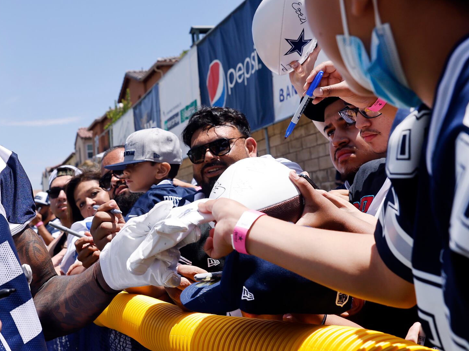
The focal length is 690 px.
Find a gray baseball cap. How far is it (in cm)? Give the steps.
Position in the image: (150, 149)
Opposite edges: (106, 167), (178, 142)
Span in pixels = √((178 − 106)² + (167 − 142)²) = 76 px
Actual span ≈ 27.7 cm
Depth = focal length × actual span / span in pixels = 690 × 27.7 / 76 = 251.5 cm
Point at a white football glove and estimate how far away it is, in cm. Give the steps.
Position in the image: (129, 246)
Opposite edges: (122, 289), (163, 201)
Span in pixels = √((163 − 122)² + (289 − 201)²) = 97 px
Actual span ≈ 15.3 cm
Depth = focal length × actual span / span in pixels = 690 × 15.3 / 97 = 108.8 cm
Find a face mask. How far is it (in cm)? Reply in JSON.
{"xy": [380, 56], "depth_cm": 62.2}
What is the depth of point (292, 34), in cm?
139.6
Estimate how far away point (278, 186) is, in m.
0.99
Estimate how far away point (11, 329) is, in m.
1.02
